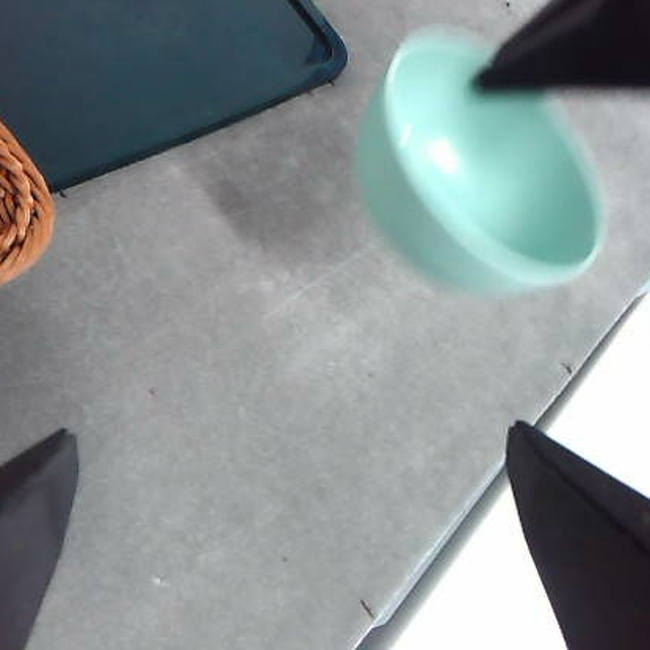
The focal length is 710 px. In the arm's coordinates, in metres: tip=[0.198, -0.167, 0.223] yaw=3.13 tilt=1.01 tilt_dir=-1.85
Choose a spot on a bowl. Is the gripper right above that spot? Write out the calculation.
Bowl: pixel (476, 179)
Spot straight below the gripper: (95, 621)
Error right in the image ≈ 0.147 m
Error up in the image ≈ 0.201 m
Image right, in the arm's axes = (cos(yaw), sin(yaw)) = (cos(3.13), sin(3.13)) = (-1.000, 0.012)
Image up, in the arm's axes = (-sin(yaw), cos(yaw)) = (-0.012, -1.000)
Move = error right × image right + error up × image up = 0.147 × (-1.000, 0.012) + 0.201 × (-0.012, -1.000) = (-0.149, -0.199) m
Target = tip + move = (0.198, -0.167) + (-0.149, -0.199) = (0.049, -0.366) m
Length of the move = √((-0.149)² + (-0.199)²) = 0.249 m
Lined up (within 0.02 m)? 0.249 ≥ 0.02, so no
